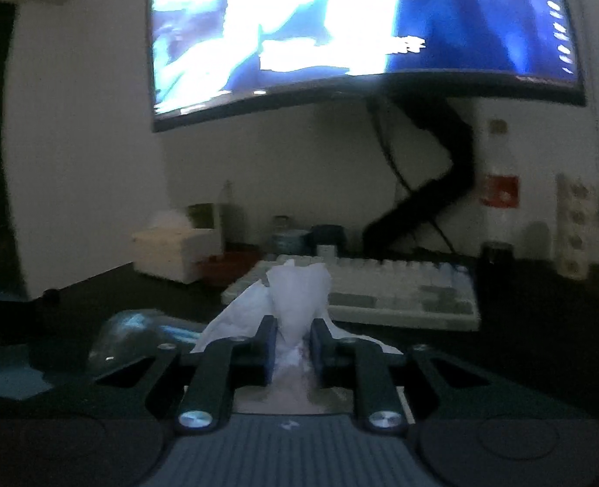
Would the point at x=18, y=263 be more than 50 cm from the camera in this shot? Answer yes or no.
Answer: yes
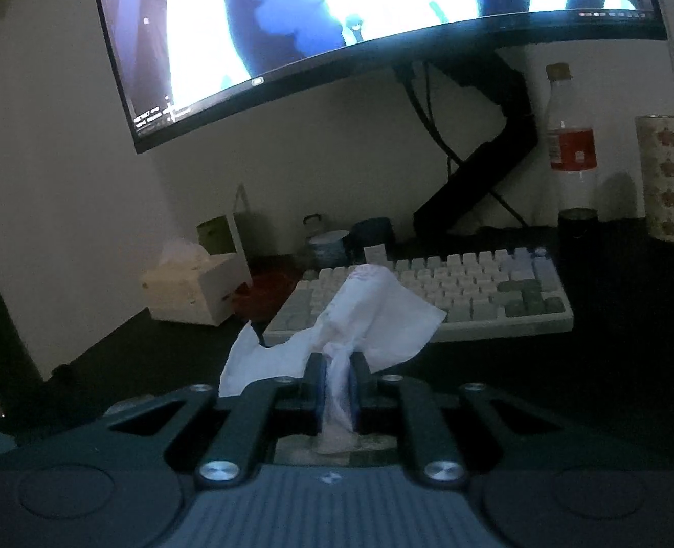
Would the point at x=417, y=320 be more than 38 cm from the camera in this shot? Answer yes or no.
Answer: no
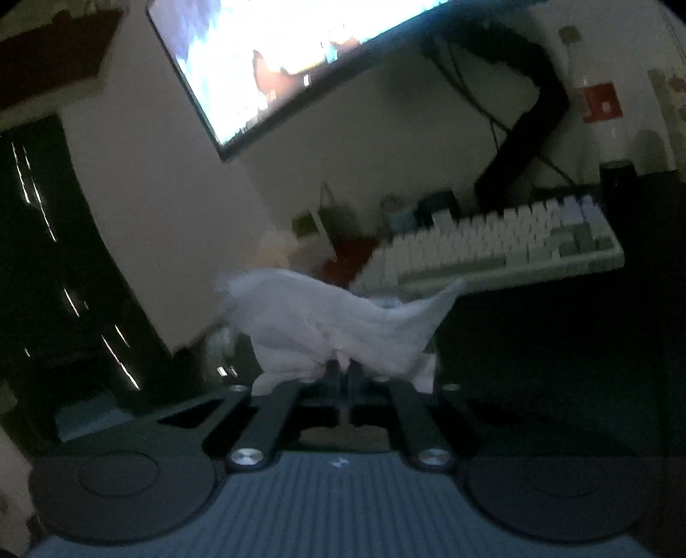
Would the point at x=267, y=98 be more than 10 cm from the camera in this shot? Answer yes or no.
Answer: yes
